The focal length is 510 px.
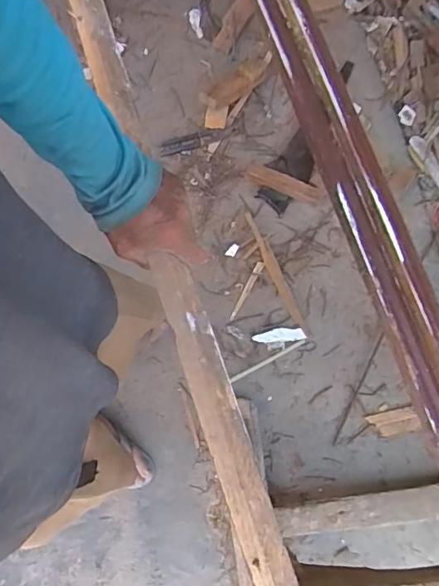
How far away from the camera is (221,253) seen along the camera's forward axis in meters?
1.36

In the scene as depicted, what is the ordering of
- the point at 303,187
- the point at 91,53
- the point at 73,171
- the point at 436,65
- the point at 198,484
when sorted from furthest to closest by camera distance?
the point at 436,65, the point at 303,187, the point at 198,484, the point at 91,53, the point at 73,171

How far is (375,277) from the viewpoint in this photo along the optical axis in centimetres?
53.0

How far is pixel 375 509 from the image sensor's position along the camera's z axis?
3.663 ft

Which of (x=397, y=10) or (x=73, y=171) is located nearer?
(x=73, y=171)

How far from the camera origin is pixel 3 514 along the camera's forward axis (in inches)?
16.25

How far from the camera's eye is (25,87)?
38.6cm

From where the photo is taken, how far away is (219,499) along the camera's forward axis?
118.8cm

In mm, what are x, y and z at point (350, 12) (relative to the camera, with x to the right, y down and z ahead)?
(386, -830, 1596)

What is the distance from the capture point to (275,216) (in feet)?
4.55

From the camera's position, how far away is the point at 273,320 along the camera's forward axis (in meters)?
1.31

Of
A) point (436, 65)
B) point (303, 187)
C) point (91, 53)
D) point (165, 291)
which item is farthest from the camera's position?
point (436, 65)

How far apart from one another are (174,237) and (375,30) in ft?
4.51

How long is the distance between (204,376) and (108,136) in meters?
0.24

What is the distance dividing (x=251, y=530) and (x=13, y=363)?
26.6 centimetres

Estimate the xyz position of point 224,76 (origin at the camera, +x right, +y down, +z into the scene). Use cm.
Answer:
(1.1, -59.8, 146.9)

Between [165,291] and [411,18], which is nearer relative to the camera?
[165,291]

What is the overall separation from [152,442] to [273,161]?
2.611 ft

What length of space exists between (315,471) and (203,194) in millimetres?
764

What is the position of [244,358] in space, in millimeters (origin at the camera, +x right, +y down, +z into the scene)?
(60, 164, 1271)

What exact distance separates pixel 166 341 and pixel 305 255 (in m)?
0.43

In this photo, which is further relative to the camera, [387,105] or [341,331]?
[387,105]

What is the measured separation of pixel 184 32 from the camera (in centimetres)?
154.3
